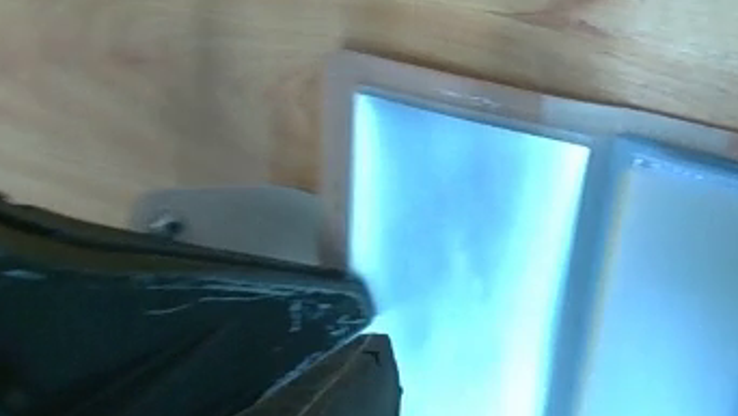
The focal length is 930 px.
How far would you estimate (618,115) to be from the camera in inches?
7.85

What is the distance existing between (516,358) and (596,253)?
0.035 metres

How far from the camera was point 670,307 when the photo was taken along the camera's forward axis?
0.617ft

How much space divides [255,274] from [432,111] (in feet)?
0.181

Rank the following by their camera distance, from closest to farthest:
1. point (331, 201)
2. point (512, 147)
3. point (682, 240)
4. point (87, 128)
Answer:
point (682, 240) < point (512, 147) < point (331, 201) < point (87, 128)

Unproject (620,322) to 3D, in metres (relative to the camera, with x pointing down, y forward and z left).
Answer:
(0.025, 0.195, -0.055)

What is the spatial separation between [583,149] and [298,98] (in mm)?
85

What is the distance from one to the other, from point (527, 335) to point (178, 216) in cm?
9.3

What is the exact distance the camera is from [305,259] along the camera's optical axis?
10.11 inches

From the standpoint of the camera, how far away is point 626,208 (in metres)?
0.192

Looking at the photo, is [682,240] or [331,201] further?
[331,201]

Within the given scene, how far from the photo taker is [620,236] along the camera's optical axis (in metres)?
0.195

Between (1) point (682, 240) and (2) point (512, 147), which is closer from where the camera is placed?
(1) point (682, 240)

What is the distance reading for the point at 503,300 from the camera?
0.713ft

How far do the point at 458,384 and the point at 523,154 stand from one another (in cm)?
6.2

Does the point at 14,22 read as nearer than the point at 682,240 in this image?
No

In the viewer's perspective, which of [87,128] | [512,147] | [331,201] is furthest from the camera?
[87,128]

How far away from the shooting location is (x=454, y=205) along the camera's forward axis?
0.719 feet

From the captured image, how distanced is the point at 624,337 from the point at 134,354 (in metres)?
0.105

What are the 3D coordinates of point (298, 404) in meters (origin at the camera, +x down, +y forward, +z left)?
(0.024, 0.116, 0.008)

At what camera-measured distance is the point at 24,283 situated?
191mm

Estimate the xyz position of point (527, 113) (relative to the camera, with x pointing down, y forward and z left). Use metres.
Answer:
(-0.021, 0.209, -0.036)

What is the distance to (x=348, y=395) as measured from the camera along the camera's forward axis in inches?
4.83
